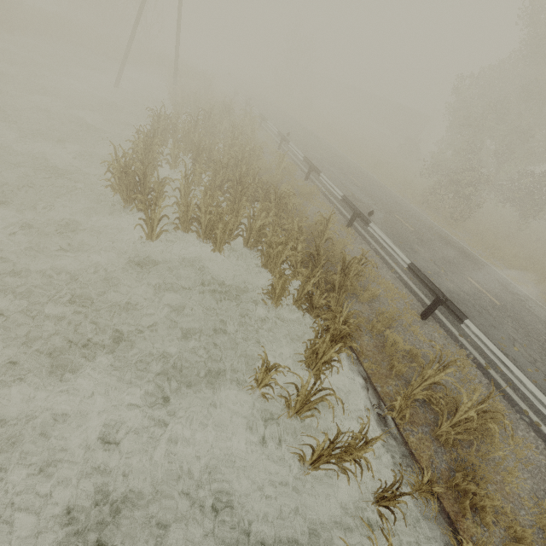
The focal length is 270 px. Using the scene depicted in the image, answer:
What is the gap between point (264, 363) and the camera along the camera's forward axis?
16.3 ft

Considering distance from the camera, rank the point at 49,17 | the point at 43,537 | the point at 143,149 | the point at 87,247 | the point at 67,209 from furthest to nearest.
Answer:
the point at 49,17
the point at 143,149
the point at 67,209
the point at 87,247
the point at 43,537

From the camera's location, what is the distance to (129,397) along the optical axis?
4.78m

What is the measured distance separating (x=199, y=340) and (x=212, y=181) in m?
6.49

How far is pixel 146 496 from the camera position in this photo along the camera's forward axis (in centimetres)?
389

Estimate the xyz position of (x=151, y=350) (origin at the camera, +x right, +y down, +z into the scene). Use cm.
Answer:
(-248, 157, 556)

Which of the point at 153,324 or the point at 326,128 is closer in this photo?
the point at 153,324

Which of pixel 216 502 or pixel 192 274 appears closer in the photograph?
pixel 216 502

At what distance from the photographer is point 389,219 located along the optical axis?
14.0 metres

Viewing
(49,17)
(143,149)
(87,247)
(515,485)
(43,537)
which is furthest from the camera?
(49,17)

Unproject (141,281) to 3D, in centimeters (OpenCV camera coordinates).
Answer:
(-329, 22, 681)

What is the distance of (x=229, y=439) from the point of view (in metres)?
4.76

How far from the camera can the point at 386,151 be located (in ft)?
109

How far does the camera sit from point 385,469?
511cm

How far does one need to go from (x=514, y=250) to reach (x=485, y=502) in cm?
1776

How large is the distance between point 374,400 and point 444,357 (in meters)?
2.85

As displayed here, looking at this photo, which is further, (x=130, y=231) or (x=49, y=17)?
(x=49, y=17)

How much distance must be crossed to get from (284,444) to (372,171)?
22632 millimetres

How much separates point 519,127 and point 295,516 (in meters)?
24.7

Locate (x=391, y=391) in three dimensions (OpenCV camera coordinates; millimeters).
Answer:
(2619, 2619, 6051)

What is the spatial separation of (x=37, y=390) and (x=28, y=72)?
2099cm

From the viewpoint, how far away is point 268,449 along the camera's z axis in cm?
484

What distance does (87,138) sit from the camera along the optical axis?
469 inches
